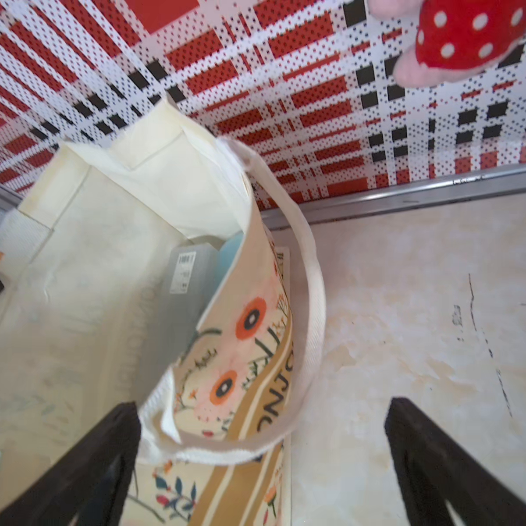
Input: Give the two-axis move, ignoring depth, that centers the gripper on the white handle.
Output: 0.034 m to the left, 0.052 m down.
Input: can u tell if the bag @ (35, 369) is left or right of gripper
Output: Left.
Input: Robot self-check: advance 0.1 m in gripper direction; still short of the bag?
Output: Yep.
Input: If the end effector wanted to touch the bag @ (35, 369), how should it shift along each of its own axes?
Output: 0.219 m to the left, 0.130 m down, 0.147 m forward.
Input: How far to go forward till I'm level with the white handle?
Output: 0.027 m.
